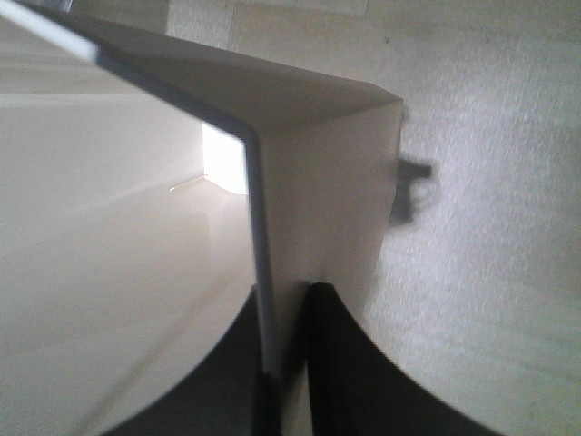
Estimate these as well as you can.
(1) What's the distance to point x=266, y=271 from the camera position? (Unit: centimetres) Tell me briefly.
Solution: The camera is separated from point x=266, y=271 by 8.5cm.
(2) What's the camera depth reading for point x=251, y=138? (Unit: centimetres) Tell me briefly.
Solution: The scene depth at point x=251, y=138 is 7.1cm.
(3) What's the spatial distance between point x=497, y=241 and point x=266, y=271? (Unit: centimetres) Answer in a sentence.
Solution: The direct distance between point x=497, y=241 and point x=266, y=271 works out to 73.6cm.
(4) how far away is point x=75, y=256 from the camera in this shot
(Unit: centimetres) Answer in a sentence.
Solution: Relative to the camera, point x=75, y=256 sits at a depth of 36.8cm.
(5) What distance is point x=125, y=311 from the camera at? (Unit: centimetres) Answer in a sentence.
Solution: Seen from the camera, point x=125, y=311 lies at a depth of 31.5cm.
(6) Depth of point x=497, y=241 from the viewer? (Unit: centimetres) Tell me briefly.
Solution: By my estimate, point x=497, y=241 is 73.6cm from the camera.
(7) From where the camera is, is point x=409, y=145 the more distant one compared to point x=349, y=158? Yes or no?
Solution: yes
